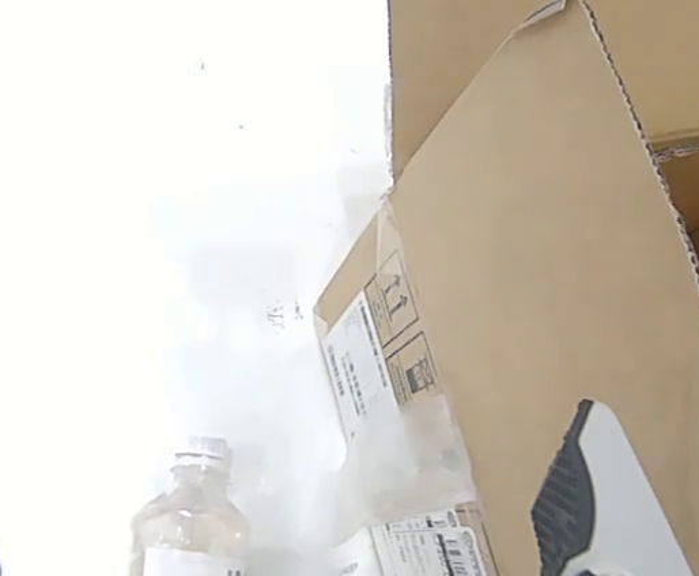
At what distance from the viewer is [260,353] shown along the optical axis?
428mm

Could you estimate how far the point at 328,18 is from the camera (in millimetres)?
528

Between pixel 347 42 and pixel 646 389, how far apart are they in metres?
0.41

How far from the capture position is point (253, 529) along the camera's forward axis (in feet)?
1.28

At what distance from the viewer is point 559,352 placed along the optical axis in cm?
21.2

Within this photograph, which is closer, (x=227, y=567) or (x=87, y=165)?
(x=227, y=567)

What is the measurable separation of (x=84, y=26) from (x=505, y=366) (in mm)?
403

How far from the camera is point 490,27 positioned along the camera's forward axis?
0.28m

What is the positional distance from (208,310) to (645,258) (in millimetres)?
299

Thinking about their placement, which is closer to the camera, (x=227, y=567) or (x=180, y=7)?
(x=227, y=567)

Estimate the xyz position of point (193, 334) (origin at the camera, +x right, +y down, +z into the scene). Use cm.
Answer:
(-10.2, 3.0, 42.1)

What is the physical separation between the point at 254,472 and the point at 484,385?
206 mm

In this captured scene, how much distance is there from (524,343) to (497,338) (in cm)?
1.4

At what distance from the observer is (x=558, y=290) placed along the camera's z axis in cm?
21.1

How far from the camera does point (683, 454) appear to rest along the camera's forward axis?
175 millimetres

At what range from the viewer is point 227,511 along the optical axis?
0.36 m

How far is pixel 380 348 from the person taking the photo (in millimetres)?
333

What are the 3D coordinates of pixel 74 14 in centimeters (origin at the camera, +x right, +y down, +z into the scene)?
(-19.9, -20.0, 47.0)

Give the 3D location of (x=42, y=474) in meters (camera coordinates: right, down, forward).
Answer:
(-0.187, 0.113, 0.364)

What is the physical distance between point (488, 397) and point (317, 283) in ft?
0.75
